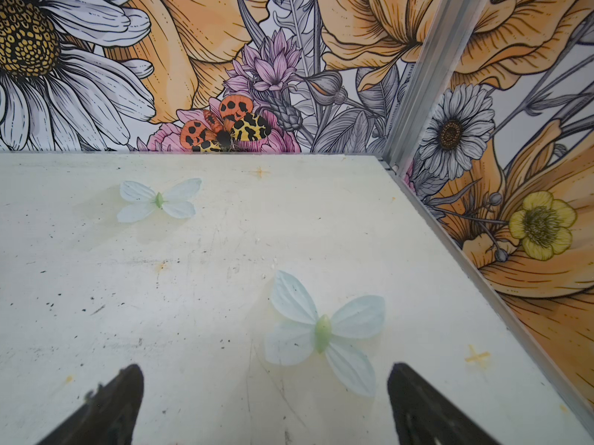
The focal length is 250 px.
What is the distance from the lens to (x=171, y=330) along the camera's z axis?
0.186 metres

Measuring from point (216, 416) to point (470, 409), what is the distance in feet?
0.577

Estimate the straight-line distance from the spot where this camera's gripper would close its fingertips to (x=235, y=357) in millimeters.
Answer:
104

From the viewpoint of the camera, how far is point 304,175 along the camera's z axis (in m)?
0.371

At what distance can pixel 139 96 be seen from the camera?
357 millimetres

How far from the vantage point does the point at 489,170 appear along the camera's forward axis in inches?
13.41

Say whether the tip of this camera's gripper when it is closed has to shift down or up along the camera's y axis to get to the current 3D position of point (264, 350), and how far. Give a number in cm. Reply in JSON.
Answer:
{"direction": "down", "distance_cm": 3.9}

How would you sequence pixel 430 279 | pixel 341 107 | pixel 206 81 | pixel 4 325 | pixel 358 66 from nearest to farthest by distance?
pixel 4 325 → pixel 430 279 → pixel 206 81 → pixel 358 66 → pixel 341 107

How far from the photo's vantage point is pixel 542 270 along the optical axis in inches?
11.30

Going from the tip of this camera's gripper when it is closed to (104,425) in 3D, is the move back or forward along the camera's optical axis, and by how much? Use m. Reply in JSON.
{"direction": "back", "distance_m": 0.029}

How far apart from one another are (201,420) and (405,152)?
46.5 cm

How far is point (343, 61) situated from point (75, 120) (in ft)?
1.370

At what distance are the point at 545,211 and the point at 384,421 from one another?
0.857 feet

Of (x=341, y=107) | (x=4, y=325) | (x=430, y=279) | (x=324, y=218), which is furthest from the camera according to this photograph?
(x=341, y=107)

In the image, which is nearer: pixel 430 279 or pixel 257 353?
pixel 257 353

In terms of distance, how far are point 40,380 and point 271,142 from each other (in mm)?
397

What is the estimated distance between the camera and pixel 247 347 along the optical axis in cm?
18.7

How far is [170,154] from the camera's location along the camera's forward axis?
1.208 ft

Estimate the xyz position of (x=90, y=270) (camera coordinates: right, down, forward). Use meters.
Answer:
(-0.194, 0.042, 0.211)

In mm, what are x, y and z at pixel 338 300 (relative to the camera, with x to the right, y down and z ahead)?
(36, 67, 231)

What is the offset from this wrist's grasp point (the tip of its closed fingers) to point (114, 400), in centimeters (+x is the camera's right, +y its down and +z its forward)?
(-4.2, -0.4, -2.5)

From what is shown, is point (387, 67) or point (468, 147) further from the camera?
point (387, 67)

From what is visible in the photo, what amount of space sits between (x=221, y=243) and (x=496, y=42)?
387 mm

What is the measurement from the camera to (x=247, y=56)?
0.355 metres

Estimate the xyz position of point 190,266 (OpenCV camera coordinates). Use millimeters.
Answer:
(-104, 41, 231)

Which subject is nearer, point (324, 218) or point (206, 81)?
point (324, 218)

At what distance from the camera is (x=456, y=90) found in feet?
1.254
